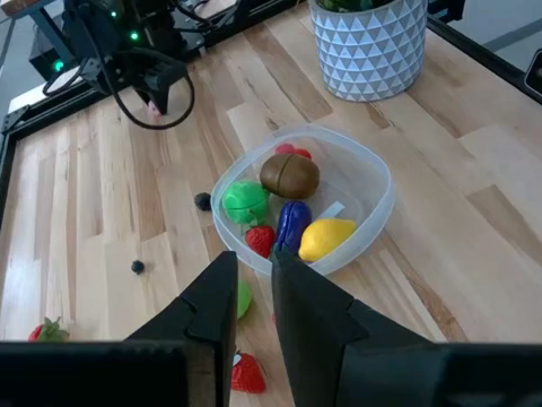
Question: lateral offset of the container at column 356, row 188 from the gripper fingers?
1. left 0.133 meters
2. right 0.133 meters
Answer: 2.

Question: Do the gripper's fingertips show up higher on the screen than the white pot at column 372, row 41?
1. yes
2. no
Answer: 2.

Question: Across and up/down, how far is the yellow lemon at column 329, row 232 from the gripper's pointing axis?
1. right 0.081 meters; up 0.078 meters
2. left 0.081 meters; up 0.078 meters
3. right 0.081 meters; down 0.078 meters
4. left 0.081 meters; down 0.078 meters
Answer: 3.

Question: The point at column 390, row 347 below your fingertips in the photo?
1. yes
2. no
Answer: 1.

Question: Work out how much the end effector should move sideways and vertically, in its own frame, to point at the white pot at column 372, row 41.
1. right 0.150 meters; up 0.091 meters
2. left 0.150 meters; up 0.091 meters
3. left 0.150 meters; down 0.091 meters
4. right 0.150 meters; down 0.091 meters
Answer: 1.

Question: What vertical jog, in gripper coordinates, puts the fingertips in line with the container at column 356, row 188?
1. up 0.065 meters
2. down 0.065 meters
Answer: 2.

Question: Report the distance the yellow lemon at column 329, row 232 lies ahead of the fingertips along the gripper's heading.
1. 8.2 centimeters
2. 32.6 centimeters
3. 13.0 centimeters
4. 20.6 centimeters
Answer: 4.

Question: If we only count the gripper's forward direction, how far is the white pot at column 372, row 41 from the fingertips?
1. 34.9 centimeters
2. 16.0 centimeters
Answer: 1.

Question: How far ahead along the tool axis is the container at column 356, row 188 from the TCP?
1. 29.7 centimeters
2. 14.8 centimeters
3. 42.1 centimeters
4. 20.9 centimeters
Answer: 1.

